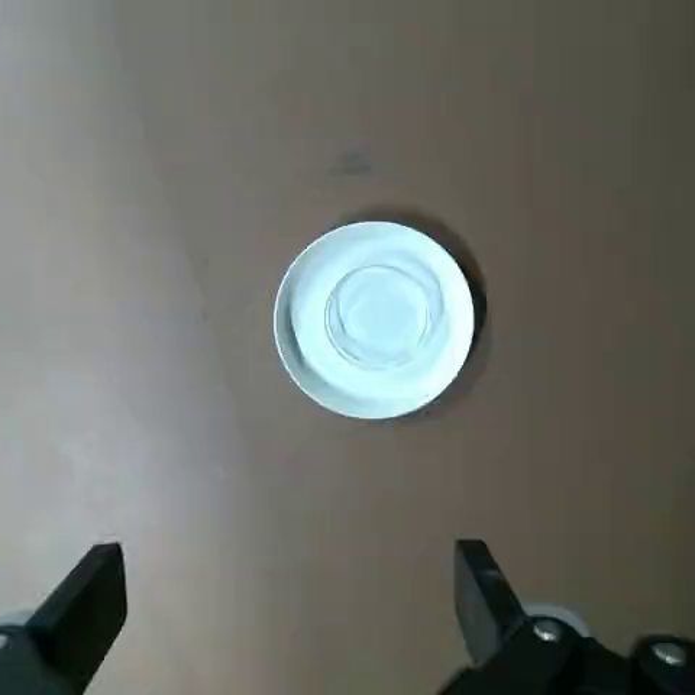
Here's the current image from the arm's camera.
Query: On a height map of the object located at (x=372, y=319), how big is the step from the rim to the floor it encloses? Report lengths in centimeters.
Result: 1.3
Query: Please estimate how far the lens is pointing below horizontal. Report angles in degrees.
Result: 78
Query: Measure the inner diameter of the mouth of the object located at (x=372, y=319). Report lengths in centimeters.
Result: 17.4
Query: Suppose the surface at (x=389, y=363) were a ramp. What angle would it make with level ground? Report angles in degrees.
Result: 2
